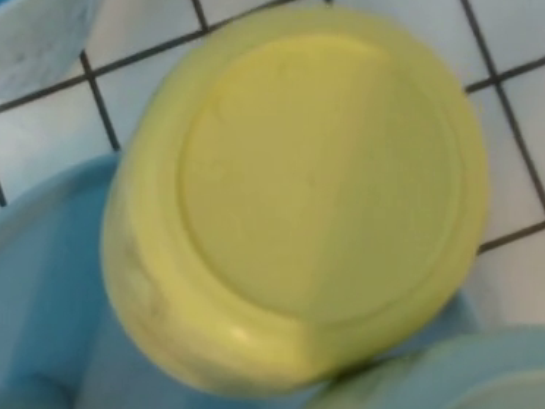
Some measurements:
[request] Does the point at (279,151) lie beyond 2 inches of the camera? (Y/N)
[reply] Y
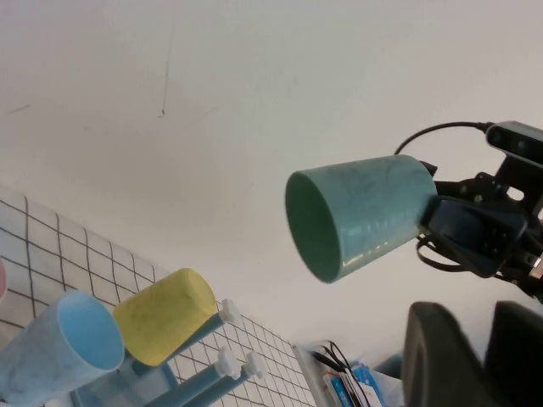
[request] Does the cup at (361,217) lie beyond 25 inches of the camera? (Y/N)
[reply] N
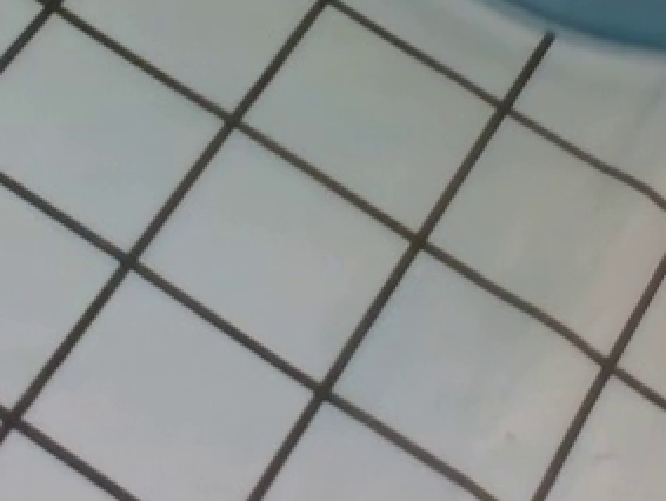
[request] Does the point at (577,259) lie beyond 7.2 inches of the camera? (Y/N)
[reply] Y
